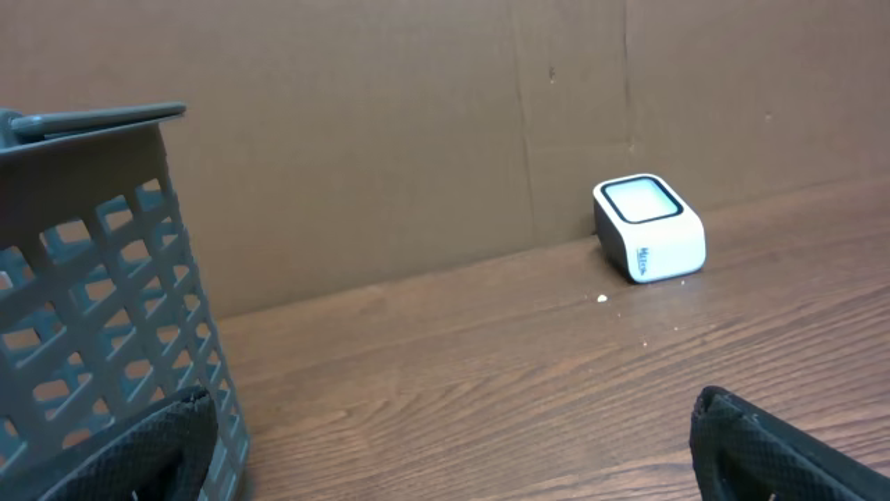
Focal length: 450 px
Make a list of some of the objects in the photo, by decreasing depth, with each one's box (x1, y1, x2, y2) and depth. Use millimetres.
- white cube device: [592, 174, 706, 283]; 496 mm
- gray plastic basket: [0, 103, 249, 500]; 194 mm

